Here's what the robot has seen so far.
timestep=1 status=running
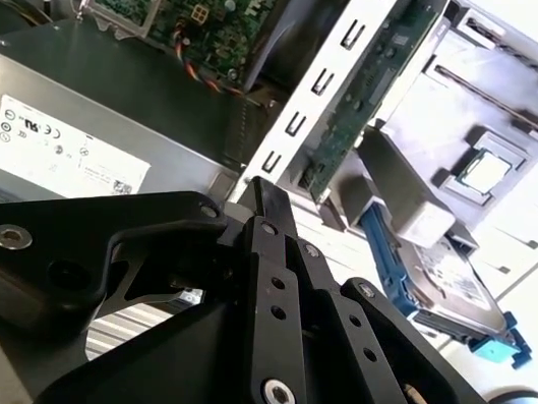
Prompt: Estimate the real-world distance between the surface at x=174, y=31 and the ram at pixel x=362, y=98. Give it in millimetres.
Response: Around 152 mm.

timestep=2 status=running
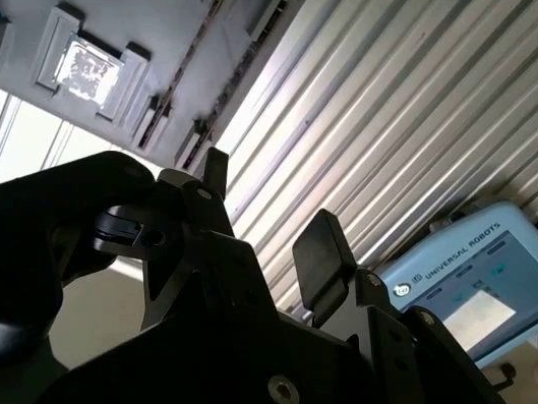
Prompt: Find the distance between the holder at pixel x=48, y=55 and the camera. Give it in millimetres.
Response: Around 261 mm.

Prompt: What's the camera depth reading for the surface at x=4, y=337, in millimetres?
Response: Around 58 mm.

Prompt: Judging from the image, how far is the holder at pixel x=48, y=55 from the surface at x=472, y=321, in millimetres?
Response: Around 469 mm.

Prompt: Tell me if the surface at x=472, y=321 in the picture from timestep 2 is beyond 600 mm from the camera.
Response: No.

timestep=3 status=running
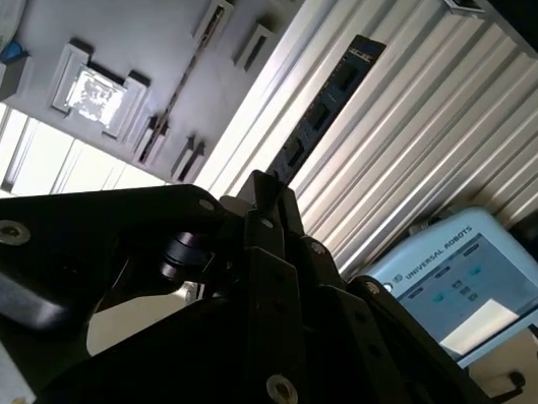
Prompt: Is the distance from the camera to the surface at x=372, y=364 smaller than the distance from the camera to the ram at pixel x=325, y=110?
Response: Yes.

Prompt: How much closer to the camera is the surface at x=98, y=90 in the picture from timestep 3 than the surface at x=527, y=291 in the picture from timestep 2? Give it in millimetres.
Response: 119 mm.

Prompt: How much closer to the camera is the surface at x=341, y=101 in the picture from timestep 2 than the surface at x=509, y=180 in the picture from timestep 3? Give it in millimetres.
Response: 95 mm.

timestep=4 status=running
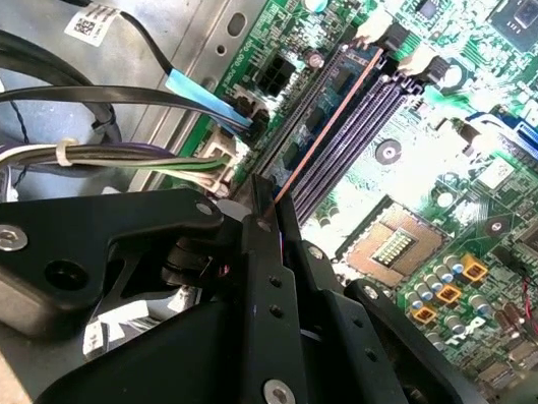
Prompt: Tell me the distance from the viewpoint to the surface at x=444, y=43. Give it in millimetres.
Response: Around 165 mm.

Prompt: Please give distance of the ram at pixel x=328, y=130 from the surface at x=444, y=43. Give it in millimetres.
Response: Around 56 mm.

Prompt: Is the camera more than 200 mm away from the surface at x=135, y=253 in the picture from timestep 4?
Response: No.

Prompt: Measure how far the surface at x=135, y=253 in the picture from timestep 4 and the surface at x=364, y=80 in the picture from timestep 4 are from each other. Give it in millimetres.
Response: Around 119 mm.

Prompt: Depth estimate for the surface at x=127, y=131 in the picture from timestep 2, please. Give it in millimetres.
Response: Around 301 mm.

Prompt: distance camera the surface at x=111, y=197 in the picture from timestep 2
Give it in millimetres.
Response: Around 92 mm.

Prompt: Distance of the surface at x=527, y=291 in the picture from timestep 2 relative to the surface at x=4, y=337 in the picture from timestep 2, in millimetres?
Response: Around 484 mm.

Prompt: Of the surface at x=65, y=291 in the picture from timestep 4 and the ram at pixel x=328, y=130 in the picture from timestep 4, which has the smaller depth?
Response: The surface at x=65, y=291 in the picture from timestep 4.

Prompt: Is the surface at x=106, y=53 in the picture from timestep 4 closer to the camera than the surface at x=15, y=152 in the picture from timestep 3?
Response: Yes.

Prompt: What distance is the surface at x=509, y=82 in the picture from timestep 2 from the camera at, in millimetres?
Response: Around 339 mm.

